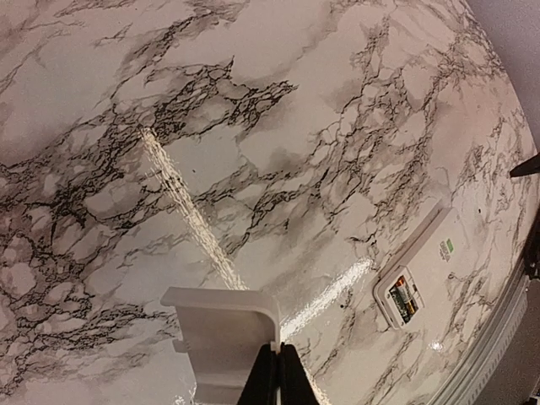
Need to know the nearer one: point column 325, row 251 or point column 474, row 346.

point column 325, row 251

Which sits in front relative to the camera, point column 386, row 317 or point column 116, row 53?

point column 116, row 53

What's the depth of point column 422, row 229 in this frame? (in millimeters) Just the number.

265

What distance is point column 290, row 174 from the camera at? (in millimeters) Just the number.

214

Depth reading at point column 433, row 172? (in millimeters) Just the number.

278

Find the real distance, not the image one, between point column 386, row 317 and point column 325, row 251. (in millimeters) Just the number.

92

